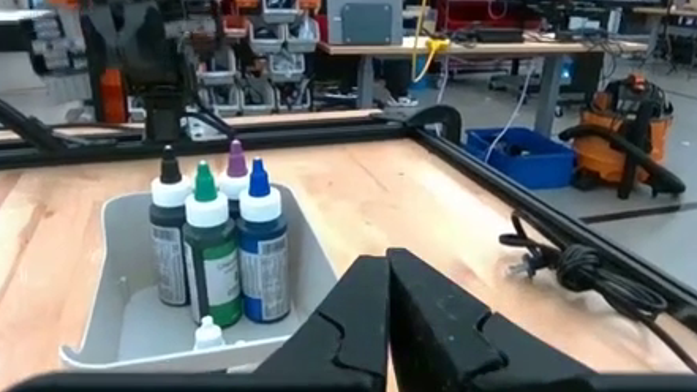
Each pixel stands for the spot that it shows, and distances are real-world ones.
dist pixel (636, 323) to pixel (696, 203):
2706 mm
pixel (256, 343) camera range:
234 mm
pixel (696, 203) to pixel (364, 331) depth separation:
2544 mm
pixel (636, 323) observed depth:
390 mm
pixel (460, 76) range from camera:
4596 mm
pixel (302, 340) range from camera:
66 mm
